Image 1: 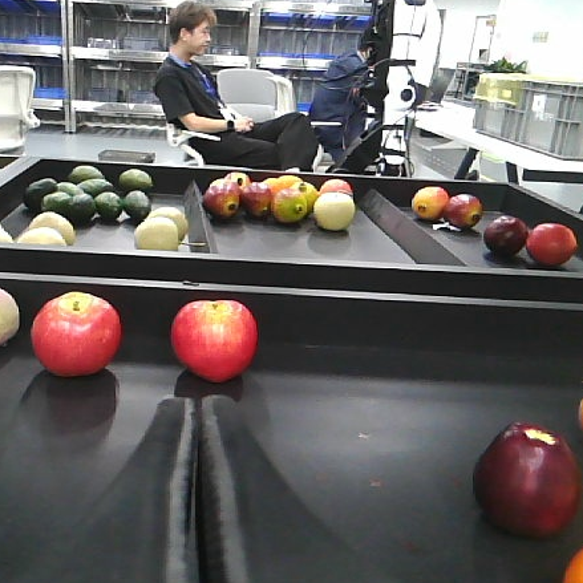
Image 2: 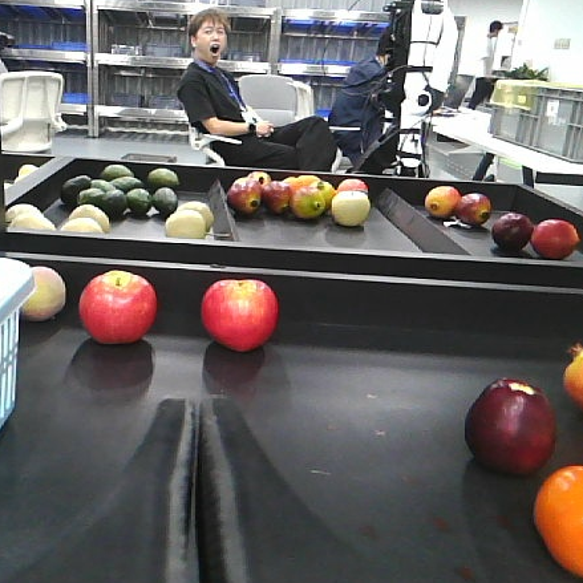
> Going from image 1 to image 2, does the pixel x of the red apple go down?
yes
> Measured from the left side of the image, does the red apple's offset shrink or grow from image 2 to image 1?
grow
